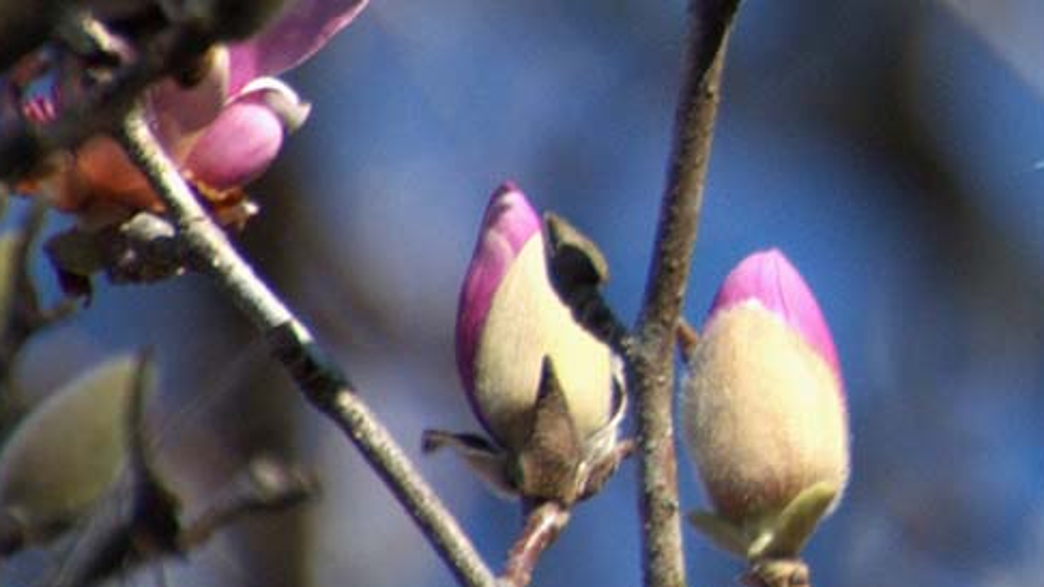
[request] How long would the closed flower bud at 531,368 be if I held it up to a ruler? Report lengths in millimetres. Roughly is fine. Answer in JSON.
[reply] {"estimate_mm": 51}
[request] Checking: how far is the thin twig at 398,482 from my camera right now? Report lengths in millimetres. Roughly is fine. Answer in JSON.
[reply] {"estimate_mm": 617}
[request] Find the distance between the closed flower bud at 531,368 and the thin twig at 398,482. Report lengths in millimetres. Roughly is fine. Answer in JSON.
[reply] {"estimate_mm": 79}
